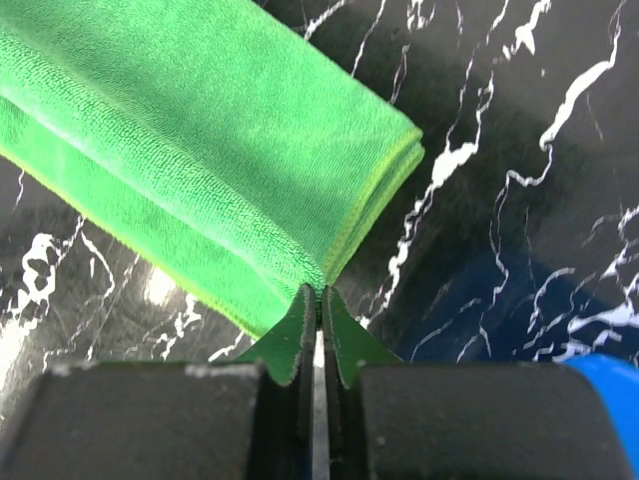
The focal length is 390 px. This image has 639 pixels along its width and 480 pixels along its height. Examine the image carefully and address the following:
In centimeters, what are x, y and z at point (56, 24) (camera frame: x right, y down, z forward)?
(-12.2, -10.0, 17.6)

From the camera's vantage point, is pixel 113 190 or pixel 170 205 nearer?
pixel 170 205

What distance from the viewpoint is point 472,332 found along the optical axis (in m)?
0.216

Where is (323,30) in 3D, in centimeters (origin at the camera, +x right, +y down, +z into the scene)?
(0.0, -11.1, 20.2)

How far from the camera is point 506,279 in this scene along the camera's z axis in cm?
21.0

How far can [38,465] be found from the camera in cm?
2.9

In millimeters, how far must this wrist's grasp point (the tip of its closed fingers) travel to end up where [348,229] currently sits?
43

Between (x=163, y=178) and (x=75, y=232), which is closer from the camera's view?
(x=163, y=178)

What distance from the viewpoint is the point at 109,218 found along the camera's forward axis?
207 millimetres

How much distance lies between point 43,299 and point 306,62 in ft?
0.705

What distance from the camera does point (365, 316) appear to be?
22.1 cm

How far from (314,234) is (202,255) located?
5.9cm

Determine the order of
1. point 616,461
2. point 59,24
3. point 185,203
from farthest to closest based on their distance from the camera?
point 59,24 > point 185,203 > point 616,461

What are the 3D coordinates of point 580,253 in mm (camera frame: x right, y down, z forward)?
(135, 5, 204)

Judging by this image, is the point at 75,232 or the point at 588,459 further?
the point at 75,232

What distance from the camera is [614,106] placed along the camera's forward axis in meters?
0.192

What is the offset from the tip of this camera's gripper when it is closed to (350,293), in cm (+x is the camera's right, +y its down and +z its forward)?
(1.7, 0.8, 7.1)

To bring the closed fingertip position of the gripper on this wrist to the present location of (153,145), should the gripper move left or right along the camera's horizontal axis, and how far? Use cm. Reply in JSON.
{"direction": "left", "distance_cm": 6.7}

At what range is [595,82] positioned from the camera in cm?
19.1

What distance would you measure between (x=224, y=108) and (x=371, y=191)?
81 mm

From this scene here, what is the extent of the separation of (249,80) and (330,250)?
0.302ft

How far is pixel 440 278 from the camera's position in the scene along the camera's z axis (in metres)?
0.214

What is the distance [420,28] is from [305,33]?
5.9cm

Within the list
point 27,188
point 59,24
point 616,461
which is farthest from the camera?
point 27,188

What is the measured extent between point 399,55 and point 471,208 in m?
0.088

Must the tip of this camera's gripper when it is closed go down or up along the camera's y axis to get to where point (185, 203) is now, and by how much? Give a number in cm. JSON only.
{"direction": "up", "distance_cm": 3.6}

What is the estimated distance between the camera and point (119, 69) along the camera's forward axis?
0.181m
